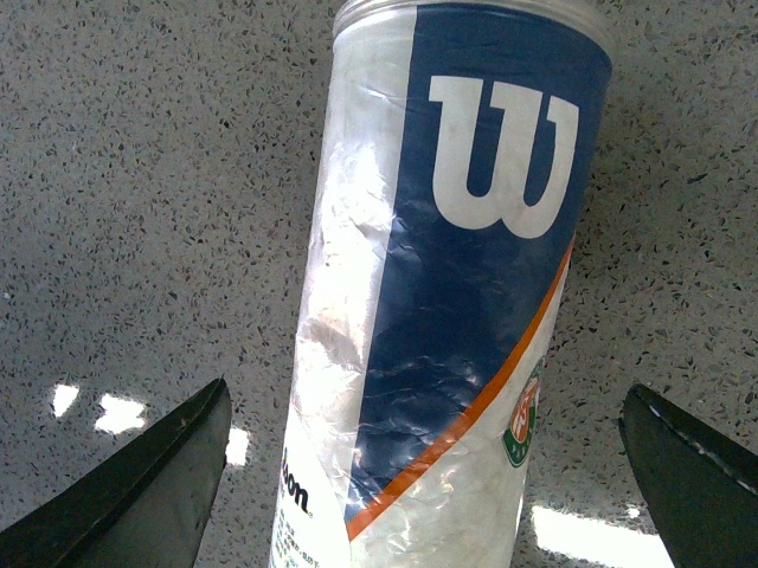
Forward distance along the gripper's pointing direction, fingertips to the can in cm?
0.8 centimetres.
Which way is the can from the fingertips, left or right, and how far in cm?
Right: 0.7 centimetres.
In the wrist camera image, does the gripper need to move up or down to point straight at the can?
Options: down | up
up
